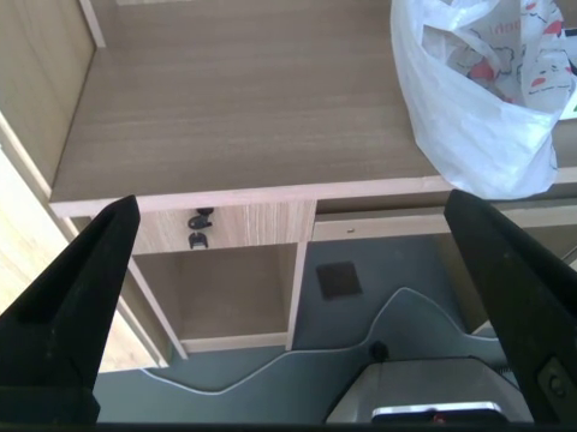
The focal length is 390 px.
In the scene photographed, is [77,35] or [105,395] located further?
[105,395]

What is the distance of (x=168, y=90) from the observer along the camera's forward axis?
56.6 centimetres

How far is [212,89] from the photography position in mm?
573

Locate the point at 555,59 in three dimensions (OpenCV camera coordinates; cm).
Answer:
(31.0, -18.3, 48.7)

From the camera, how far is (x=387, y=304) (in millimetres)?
1150

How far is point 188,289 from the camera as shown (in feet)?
3.305

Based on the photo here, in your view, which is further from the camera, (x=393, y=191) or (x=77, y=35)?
(x=77, y=35)

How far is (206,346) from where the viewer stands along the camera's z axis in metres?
0.984

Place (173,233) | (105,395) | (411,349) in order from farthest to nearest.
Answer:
(411,349) → (105,395) → (173,233)

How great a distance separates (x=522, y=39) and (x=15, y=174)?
2.103 feet

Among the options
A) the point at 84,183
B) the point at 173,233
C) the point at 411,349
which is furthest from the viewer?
the point at 411,349

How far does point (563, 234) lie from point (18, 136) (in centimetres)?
90.0

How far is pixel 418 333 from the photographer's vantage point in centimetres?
110.5

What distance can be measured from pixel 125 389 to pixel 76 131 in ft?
2.452

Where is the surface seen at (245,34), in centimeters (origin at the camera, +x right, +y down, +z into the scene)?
(-7.5, -31.2, 67.6)

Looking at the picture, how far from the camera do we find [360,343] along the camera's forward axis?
1077mm

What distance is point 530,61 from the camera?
19.95 inches

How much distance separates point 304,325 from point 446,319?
0.397m

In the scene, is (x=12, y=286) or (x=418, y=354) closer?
(x=12, y=286)

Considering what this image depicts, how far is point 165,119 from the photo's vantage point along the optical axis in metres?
0.527

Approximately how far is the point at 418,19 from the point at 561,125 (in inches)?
9.95

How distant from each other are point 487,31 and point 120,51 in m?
0.572

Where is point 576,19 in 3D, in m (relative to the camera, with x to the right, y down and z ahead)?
(0.506, -0.348, 0.745)
